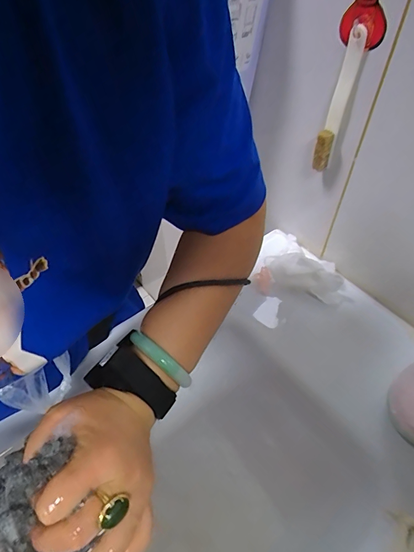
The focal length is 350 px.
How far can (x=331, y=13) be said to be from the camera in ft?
1.278

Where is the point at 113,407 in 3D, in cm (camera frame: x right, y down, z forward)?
(-7.1, 10.0, 26.8)

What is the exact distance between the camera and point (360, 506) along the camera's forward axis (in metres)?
0.404

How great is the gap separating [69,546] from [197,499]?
311mm

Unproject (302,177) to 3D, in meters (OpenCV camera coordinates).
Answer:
(0.138, -0.142, 0.509)

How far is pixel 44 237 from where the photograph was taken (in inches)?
9.85

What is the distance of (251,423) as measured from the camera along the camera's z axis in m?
0.494

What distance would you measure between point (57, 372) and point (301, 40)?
468 millimetres

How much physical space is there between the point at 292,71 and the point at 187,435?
0.519 m

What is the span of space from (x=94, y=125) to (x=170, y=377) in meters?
0.204

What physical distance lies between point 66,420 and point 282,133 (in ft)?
1.465

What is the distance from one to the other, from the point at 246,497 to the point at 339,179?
0.445m

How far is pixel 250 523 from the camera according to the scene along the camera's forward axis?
45.2 centimetres

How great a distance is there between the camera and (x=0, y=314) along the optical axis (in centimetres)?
24.7

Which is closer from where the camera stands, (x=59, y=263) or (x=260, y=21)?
(x=59, y=263)

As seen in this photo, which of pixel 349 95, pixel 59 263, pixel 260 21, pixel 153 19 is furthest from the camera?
pixel 260 21

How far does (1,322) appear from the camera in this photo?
0.815 ft

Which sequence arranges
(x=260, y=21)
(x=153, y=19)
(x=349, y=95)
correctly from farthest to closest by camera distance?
(x=260, y=21) > (x=349, y=95) > (x=153, y=19)

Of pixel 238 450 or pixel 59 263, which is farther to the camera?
pixel 238 450

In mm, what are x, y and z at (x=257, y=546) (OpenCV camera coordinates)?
(63, 334, 437)

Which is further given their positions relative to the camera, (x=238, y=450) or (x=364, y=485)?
(x=238, y=450)

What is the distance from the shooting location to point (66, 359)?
1.152 feet

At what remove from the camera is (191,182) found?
29.8cm
